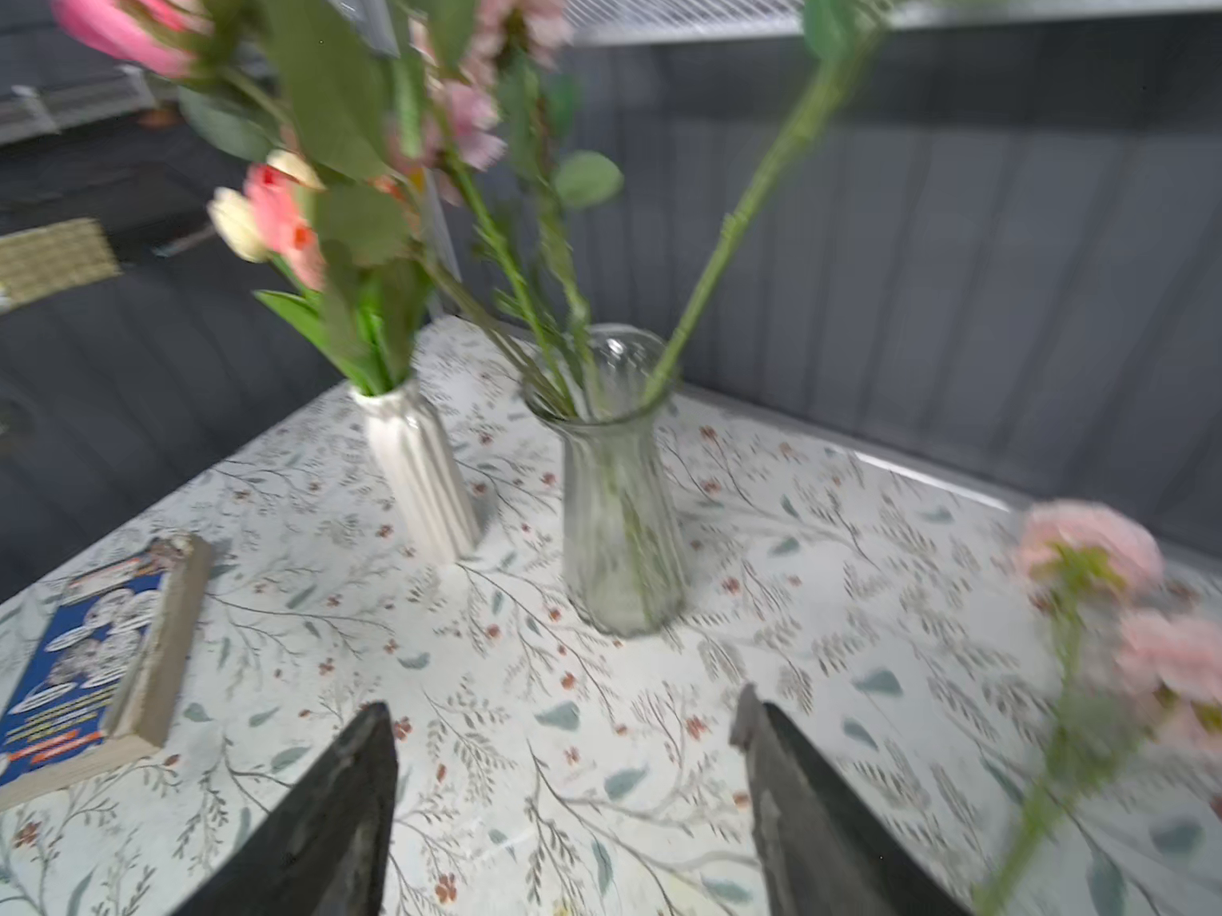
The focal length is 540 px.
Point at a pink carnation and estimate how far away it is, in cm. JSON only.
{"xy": [1076, 524], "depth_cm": 38.2}
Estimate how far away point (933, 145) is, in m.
0.392
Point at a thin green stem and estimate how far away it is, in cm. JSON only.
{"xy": [836, 74], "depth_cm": 21.5}
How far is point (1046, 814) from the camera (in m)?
0.309
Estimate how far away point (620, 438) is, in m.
0.301
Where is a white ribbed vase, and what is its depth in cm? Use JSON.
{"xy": [404, 431], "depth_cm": 41.5}
